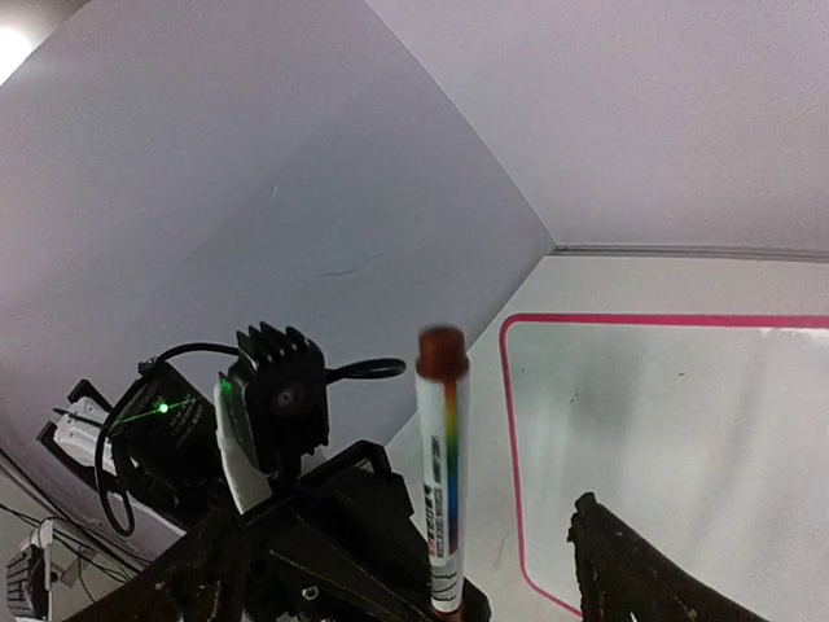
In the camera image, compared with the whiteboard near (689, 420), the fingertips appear lower.
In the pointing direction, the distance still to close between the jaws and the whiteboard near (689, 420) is 11 cm.
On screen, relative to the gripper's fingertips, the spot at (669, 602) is lower.
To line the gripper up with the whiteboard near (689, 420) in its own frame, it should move 16 cm right and 7 cm down.
